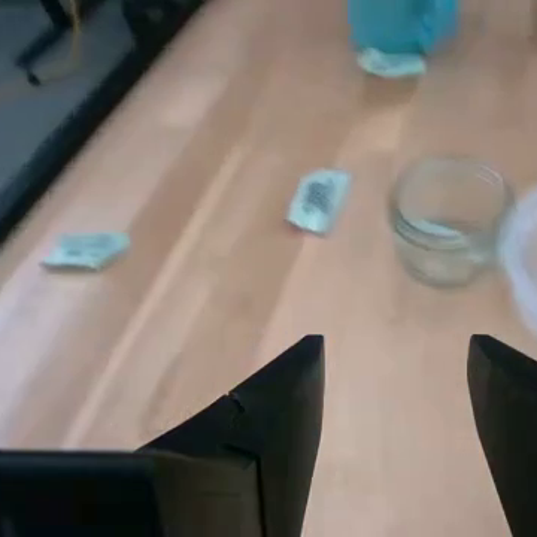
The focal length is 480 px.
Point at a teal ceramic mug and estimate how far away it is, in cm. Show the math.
Position in the image: (400, 27)
Opposite edges: (351, 26), (455, 26)
Size in pixels = 455 - 351 = 104 px
Actual size ~ 9.7 cm
Depth = focal length * actual size / size in pixels = 480 * 9.7 / 104 = 44.8 cm
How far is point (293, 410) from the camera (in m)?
0.073
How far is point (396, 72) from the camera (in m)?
0.441
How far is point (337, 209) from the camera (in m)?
0.351
